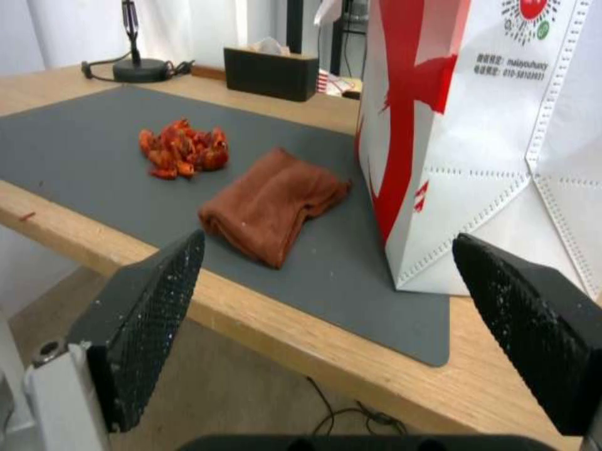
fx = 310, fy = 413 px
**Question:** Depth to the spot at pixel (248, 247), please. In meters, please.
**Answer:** 0.316 meters

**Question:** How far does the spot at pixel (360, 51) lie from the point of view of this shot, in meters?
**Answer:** 1.701 meters

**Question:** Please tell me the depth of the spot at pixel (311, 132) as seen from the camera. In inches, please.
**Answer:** 24.2 inches

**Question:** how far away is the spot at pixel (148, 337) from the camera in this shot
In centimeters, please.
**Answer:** 8.0 centimeters

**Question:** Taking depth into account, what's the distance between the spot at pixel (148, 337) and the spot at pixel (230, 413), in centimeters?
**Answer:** 107.0 centimeters

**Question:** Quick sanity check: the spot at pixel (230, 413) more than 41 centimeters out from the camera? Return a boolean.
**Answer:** true

